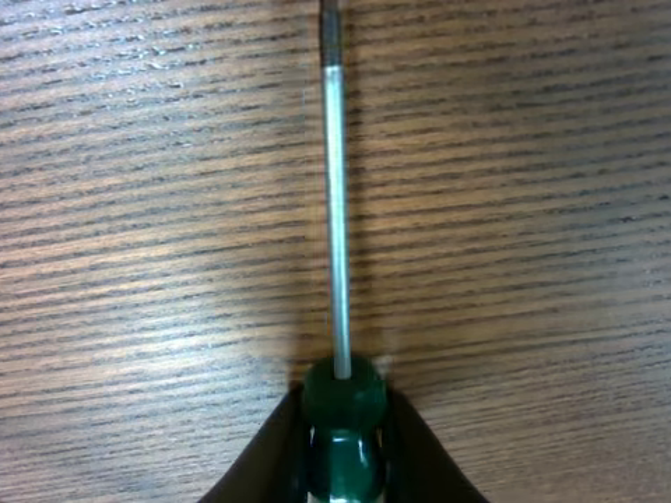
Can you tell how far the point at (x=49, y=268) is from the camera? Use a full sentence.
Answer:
From where the picture was taken, the point at (x=49, y=268) is about 3.2 in away.
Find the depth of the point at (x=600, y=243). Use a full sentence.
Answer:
The z-distance from the camera to the point at (x=600, y=243) is 3.1 in.
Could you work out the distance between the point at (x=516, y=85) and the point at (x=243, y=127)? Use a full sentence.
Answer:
As the crow flies, the point at (x=516, y=85) to the point at (x=243, y=127) is 1.7 in.
